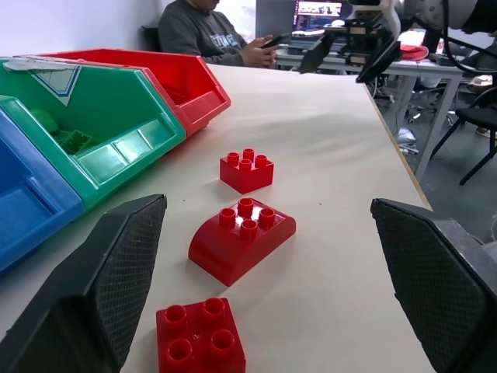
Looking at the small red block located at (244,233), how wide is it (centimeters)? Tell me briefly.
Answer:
Looks like 3.6cm.
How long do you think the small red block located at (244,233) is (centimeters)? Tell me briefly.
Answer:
Maybe 5.2cm.
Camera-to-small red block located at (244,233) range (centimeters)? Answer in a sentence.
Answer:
The depth is 16.5cm.
